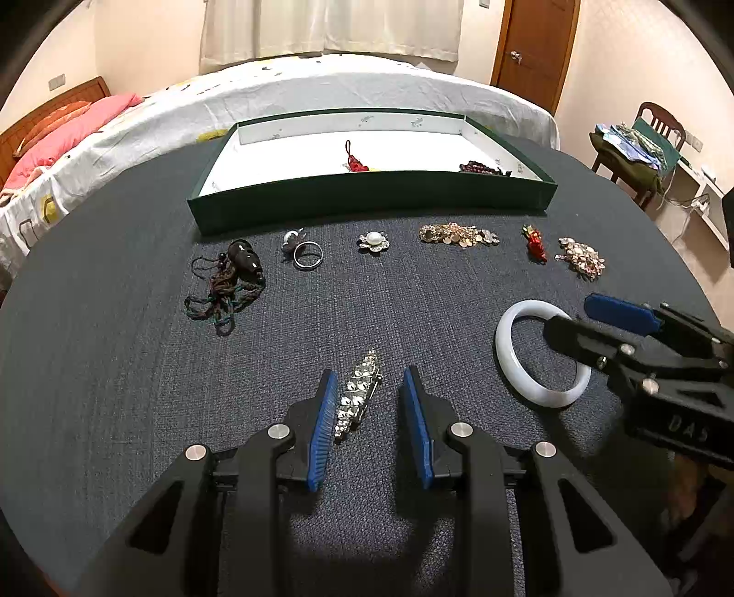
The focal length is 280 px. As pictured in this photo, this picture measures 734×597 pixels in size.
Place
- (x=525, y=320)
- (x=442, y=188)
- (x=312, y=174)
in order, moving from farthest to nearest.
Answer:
(x=312, y=174), (x=442, y=188), (x=525, y=320)

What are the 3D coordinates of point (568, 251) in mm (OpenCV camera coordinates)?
(169, -47, 194)

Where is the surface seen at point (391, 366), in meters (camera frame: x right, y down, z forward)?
(0.010, 0.029, 0.135)

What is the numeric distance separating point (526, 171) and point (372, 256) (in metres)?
0.22

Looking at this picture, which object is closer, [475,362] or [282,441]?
[282,441]

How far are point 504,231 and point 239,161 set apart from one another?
0.29 meters

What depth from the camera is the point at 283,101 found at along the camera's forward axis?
1.335 feet

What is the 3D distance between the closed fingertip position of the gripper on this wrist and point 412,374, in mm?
26

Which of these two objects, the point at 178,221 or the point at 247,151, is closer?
the point at 178,221

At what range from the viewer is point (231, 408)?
0.379 ft

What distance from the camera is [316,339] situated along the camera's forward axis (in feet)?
0.46

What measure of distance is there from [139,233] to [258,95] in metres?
0.38

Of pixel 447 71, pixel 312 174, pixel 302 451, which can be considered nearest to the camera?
pixel 302 451

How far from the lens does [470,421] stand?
11.9 cm

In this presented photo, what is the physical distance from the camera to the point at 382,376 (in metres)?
0.13

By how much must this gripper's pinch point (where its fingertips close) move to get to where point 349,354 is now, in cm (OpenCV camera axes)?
(-1.0, -1.2, 0.7)

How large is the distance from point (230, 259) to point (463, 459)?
6.50 inches

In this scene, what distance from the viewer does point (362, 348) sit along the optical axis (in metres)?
0.14

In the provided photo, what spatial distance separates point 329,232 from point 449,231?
0.283ft

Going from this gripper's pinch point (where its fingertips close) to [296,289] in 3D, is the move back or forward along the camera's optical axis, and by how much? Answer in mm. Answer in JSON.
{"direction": "forward", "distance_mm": 30}

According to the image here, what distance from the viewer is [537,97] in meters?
1.56

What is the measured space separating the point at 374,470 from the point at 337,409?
0.03 m

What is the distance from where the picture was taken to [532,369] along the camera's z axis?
0.446 feet

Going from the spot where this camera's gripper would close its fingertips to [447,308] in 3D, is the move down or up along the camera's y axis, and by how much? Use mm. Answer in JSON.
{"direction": "up", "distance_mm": 34}

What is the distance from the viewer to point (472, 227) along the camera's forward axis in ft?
0.68

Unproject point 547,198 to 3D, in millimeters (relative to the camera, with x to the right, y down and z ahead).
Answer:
(178, -110, 227)

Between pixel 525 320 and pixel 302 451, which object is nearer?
pixel 302 451
